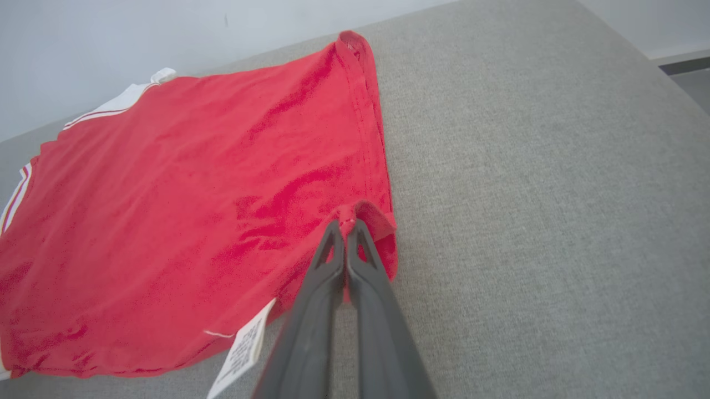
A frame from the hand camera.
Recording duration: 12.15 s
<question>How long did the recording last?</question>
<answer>12.15 s</answer>
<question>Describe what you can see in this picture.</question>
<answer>A red garment with white trim lies spread out on a grey, textured surface, with a white tag sticking out from its edge. Dark gripper fingers reach in from the bottom and meet at a raised fold of the fabric. A pale wall or panel runs behind the surface.</answer>
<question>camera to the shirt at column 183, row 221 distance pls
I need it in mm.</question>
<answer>219mm</answer>
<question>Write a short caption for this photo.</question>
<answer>Gripper at the edge of a red garment</answer>
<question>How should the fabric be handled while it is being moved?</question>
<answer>Grip a fold firmly and lift gently.</answer>
